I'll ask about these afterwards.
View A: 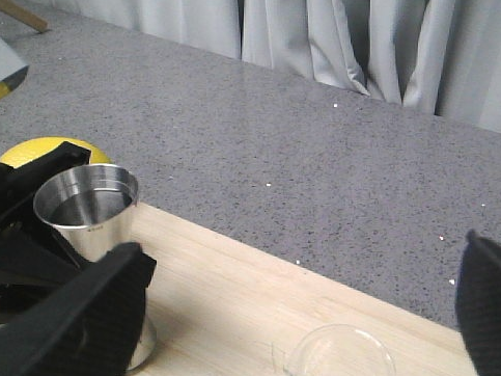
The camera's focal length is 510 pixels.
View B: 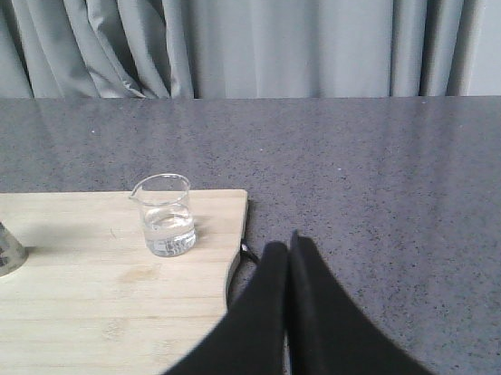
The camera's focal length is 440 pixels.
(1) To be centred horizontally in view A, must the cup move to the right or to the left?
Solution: left
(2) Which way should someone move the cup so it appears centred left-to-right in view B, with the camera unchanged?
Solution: right
